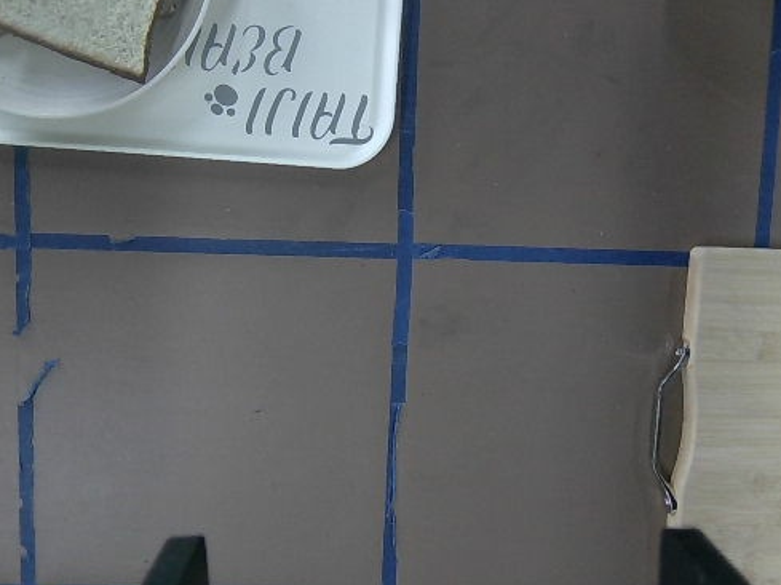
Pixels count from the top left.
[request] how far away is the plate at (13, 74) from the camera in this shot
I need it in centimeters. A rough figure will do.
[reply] Roughly 46 centimeters
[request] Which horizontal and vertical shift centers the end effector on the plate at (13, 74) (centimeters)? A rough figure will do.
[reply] Left: 24 centimeters, then up: 15 centimeters
